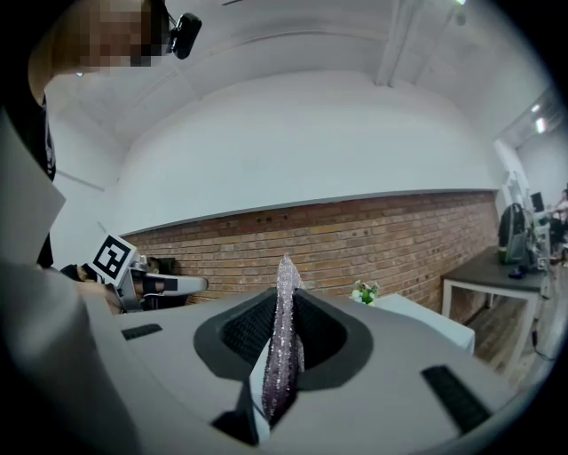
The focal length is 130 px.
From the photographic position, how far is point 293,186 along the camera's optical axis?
80.2 cm

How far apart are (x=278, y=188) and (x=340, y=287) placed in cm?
74.2

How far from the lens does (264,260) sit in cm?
88.6

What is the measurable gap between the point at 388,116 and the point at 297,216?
120.5cm

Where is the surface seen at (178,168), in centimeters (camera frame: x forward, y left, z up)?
(98.2, 96.7, 50.9)

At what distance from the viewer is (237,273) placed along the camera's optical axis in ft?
2.938

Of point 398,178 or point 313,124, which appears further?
point 313,124

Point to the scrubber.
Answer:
[285, 342]

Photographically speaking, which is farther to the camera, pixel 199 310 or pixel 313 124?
pixel 313 124

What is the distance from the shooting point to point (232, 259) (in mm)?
917

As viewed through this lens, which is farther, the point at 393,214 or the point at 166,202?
the point at 166,202

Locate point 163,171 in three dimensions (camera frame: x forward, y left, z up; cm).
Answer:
(101.8, 121.2, 53.3)

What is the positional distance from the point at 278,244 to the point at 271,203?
0.284 m

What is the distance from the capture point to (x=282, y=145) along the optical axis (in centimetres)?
86.7

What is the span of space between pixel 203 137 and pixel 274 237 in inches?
44.53

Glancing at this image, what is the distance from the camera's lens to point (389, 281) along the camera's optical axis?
2.433 feet

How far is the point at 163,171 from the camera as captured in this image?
1.016 metres

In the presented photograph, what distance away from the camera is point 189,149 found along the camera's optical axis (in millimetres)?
1005
